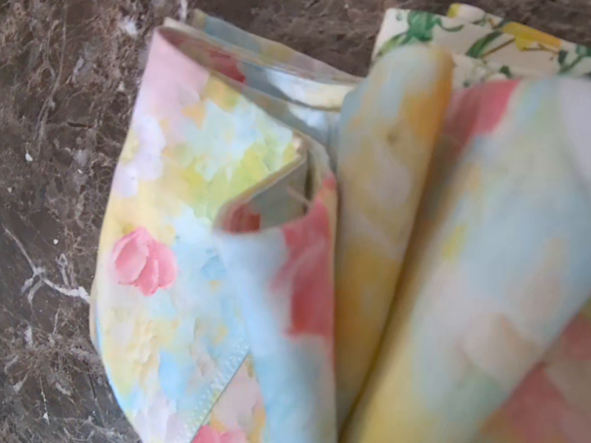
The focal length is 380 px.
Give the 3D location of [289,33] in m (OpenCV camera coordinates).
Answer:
(-0.002, -0.083, 0.192)

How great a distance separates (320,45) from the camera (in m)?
0.18

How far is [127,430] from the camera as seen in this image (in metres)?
0.26

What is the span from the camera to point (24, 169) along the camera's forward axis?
0.931 ft

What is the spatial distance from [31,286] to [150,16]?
7.74 inches

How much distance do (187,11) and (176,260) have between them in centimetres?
13.7

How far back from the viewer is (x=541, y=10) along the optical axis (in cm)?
14.5

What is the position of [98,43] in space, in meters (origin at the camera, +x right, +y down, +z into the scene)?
(-0.115, -0.098, 0.247)

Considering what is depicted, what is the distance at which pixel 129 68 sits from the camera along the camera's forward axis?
0.778 feet

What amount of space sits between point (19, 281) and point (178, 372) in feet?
0.74

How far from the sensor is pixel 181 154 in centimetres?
16.1

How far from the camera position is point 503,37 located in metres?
0.14

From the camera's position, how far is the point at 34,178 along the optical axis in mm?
280

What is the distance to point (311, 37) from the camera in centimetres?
18.7

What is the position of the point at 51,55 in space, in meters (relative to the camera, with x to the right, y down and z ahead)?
(-0.153, -0.097, 0.265)
